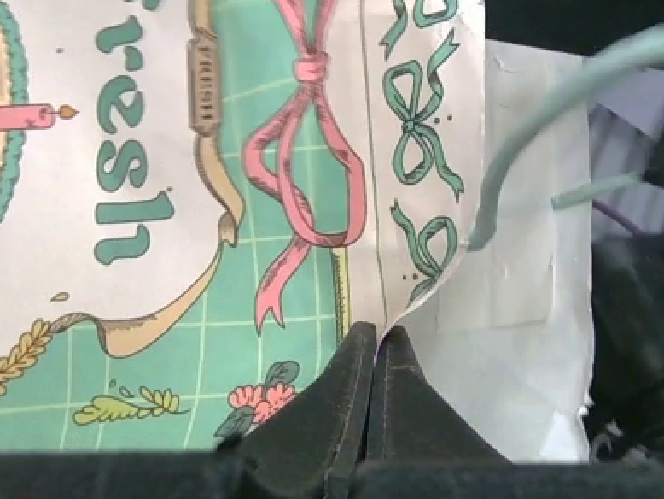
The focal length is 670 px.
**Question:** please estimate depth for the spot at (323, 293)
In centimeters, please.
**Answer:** 16.2 centimeters.

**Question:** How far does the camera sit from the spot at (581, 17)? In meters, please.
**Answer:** 0.152 meters.

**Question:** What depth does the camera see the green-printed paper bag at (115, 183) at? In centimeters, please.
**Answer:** 18.3 centimeters.

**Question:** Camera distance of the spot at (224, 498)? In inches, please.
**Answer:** 1.5 inches.

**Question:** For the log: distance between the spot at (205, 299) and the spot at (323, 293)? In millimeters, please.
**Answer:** 31 millimeters.

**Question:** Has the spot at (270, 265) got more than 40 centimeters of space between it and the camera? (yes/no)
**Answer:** No.

